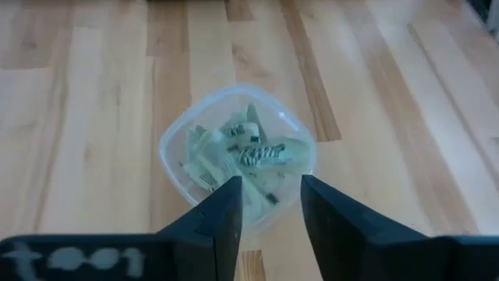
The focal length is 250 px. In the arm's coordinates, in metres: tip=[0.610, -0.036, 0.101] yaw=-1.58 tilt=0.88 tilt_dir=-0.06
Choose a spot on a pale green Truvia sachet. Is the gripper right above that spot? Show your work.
Pale green Truvia sachet: pixel (231, 151)
Spot straight below the gripper: (264, 213)
Error right in the image ≈ -0.020 m
Error up in the image ≈ 0.038 m
Image right, in the arm's axes = (cos(yaw), sin(yaw)) = (cos(-1.58), sin(-1.58)) = (-0.009, -1.000)
Image up, in the arm's axes = (-sin(yaw), cos(yaw)) = (1.000, -0.009)
Move = error right * image right + error up * image up = -0.020 * (-0.009, -1.000) + 0.038 * (1.000, -0.009) = (0.038, 0.020) m
Target = tip + move = (0.610, -0.036) + (0.038, 0.020) = (0.648, -0.016) m
Distance to move = sqrt(0.038^2 + 0.020^2) = 0.043 m
Lined up (within 0.02 m)? 0.043 >= 0.02, so no
